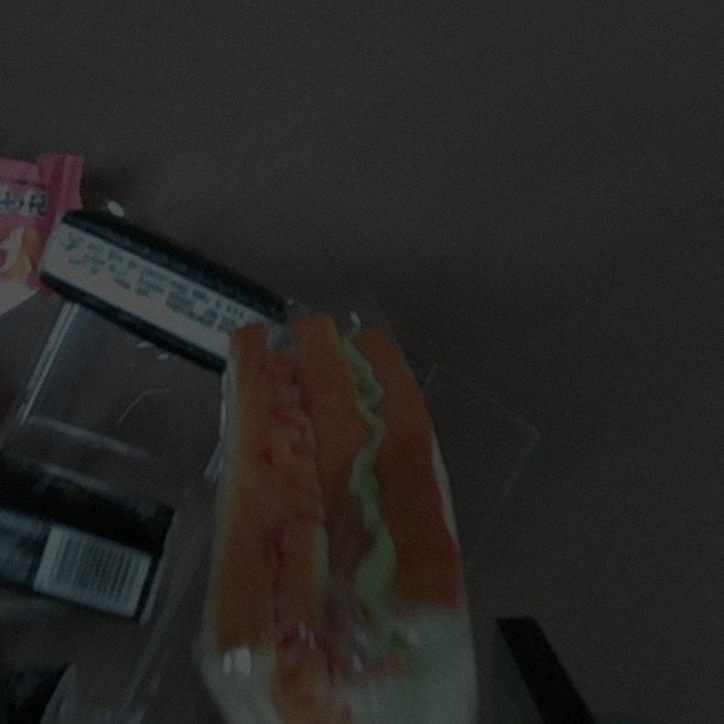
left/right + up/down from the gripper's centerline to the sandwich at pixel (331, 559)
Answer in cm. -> Right by 1.4 cm, up by 0.8 cm.
